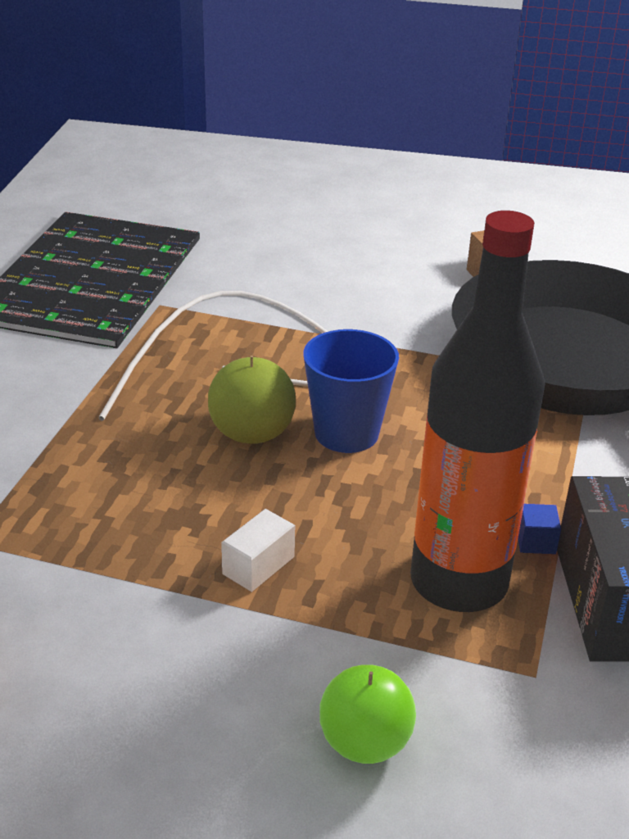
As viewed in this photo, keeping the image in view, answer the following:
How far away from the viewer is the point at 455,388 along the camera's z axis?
0.747 metres

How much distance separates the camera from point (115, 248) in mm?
1274

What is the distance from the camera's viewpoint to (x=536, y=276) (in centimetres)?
120.2

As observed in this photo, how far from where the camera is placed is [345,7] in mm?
4992

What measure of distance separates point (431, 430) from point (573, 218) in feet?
2.277

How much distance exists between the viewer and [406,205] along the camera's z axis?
1.403m

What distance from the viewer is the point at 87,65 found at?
1993 mm

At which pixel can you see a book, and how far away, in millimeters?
(90, 278), 1219 millimeters

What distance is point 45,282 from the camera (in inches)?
47.62

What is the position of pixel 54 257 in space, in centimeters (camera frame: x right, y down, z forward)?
(-28.4, -17.7, 125.3)

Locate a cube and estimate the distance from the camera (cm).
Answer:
[539, 529], 88.9 cm

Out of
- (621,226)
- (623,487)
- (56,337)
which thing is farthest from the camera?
(621,226)

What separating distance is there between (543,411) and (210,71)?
11.639 ft

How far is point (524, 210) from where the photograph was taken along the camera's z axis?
4.592 ft

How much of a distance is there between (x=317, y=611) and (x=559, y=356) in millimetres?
423

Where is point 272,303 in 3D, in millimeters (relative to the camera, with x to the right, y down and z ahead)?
(-44, -121, 1199)

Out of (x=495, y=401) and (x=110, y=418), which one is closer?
(x=495, y=401)

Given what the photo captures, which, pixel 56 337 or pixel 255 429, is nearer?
pixel 255 429

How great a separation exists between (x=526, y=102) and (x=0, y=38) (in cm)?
95.0
